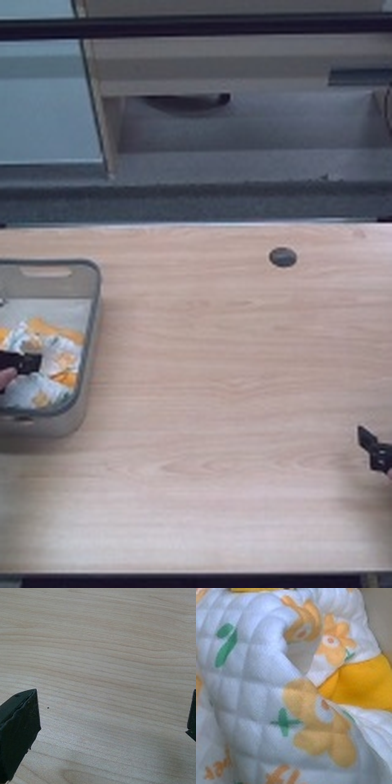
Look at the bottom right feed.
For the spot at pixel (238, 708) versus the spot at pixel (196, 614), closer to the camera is the spot at pixel (238, 708).
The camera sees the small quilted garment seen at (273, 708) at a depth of 9.6 centimeters.
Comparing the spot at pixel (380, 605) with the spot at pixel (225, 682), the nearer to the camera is the spot at pixel (225, 682).
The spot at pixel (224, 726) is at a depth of 10.9 centimeters.
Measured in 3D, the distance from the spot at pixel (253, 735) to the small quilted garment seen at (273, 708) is 1.1 centimeters.
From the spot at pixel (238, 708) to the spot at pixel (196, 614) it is 4.7 centimeters.
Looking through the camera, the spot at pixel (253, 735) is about 9.9 centimeters away.
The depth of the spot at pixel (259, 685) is 9.8 centimeters.
